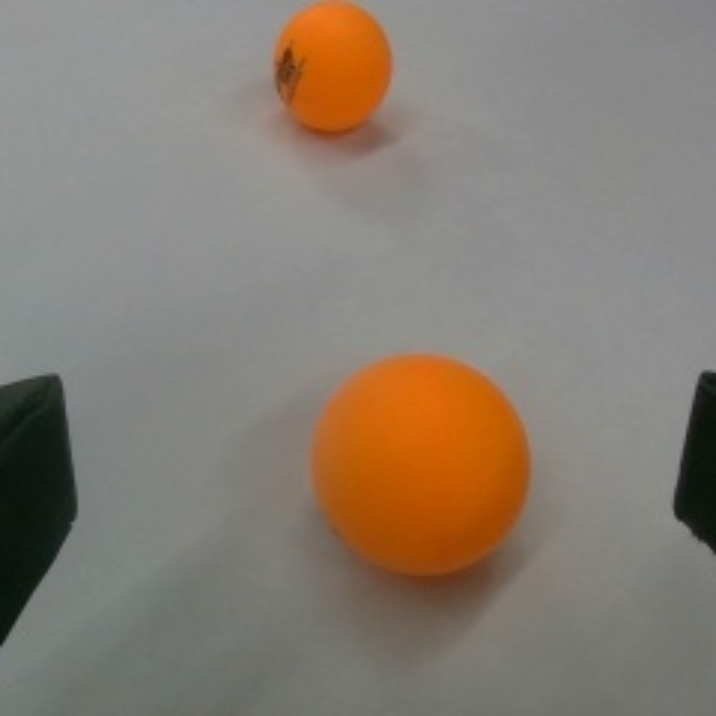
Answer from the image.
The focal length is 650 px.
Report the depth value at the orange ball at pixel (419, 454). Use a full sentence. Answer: The orange ball at pixel (419, 454) sits 10.5 cm from the camera.
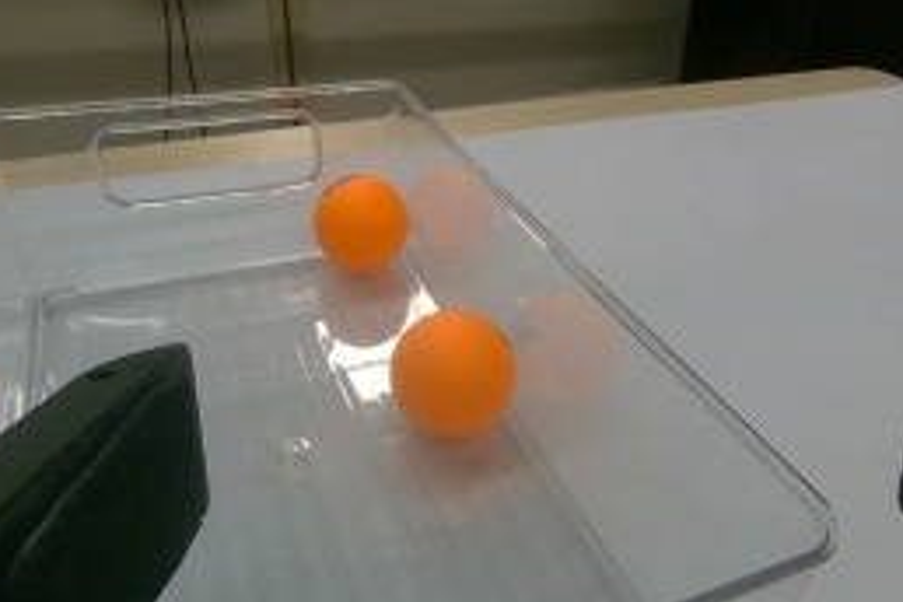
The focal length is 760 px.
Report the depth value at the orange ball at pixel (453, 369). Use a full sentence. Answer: The orange ball at pixel (453, 369) sits 22.8 cm from the camera.
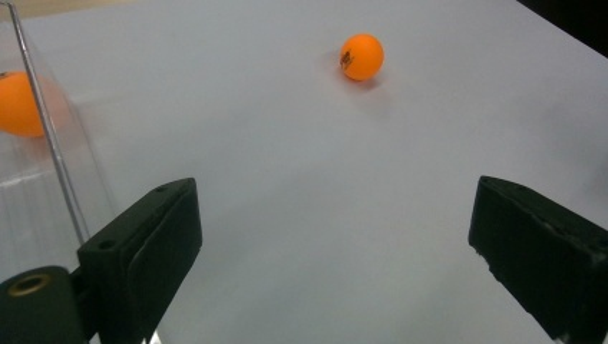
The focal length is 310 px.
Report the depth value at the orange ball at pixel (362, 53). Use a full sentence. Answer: The orange ball at pixel (362, 53) sits 26.9 cm from the camera.
